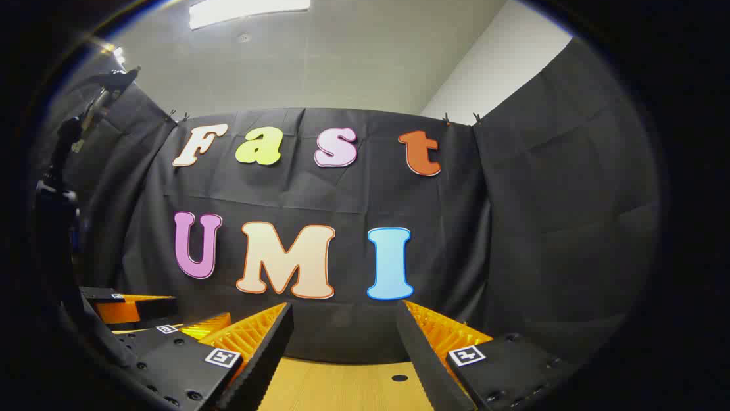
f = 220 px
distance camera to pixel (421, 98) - 2.253 meters
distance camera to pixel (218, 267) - 0.623 meters
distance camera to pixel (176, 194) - 0.689 meters
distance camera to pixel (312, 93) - 2.178 meters
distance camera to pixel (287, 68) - 1.718 meters
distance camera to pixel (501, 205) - 0.832 meters
